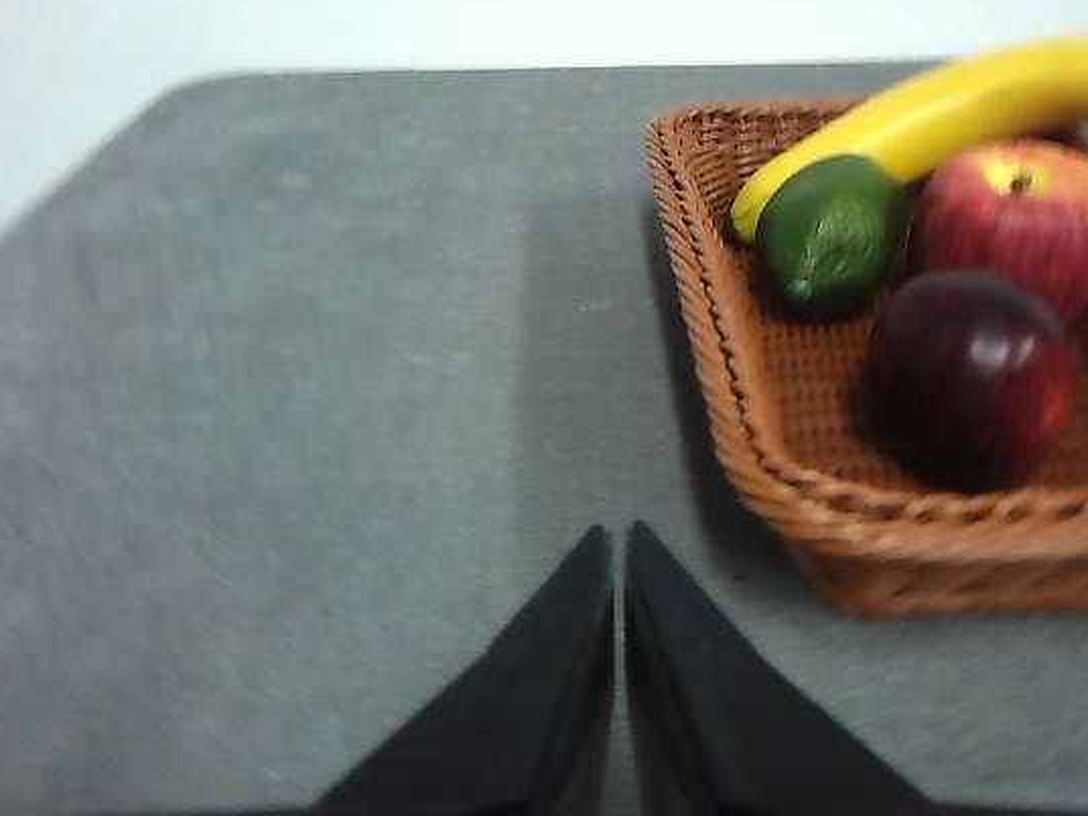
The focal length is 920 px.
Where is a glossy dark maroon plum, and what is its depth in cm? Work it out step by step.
Location: (967, 378)
Endpoints: (918, 474), (1013, 284)
Size in the image = √((1013 − 918)² + (474 − 284)²) = 212 px
Real size ≈ 6.7 cm
Depth = focal length × real size / size in the image = 920 × 6.7 / 212 = 29.1 cm
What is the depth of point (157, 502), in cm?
30.1
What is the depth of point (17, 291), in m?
0.413
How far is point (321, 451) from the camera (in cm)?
32.3
